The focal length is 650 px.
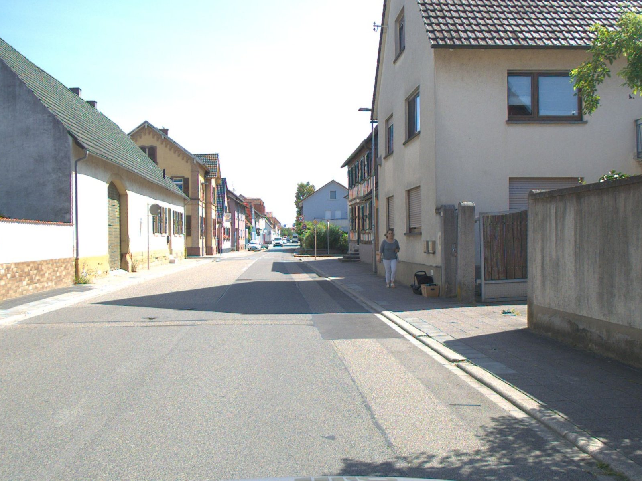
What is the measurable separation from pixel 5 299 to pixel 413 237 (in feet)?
36.2

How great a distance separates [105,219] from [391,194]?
452 inches

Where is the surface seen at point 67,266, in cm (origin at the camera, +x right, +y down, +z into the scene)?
(-806, 80, 2048)

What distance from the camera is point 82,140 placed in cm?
2244

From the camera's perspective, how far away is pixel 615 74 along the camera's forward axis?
214 inches

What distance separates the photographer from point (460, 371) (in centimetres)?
749

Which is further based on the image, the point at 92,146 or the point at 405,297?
the point at 92,146

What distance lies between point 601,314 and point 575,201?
1.51 metres

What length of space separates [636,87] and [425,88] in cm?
1217

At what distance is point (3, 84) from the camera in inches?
841

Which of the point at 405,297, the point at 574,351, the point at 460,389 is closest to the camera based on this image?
the point at 460,389

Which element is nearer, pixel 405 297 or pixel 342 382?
pixel 342 382

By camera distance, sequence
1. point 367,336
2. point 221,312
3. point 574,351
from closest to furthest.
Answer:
point 574,351 < point 367,336 < point 221,312

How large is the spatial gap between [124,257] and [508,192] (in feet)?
63.5

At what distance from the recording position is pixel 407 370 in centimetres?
750

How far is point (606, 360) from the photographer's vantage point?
7.64 metres

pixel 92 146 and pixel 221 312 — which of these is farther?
pixel 92 146

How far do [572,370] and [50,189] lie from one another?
18720 millimetres

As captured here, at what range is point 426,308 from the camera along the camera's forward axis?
13415 mm

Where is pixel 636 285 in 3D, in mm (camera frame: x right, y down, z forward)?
(3543, 486, 7330)

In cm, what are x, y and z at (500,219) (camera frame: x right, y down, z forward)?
(389, -45, 1413)

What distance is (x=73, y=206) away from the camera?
21532 mm

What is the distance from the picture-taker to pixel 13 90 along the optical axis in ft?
70.2
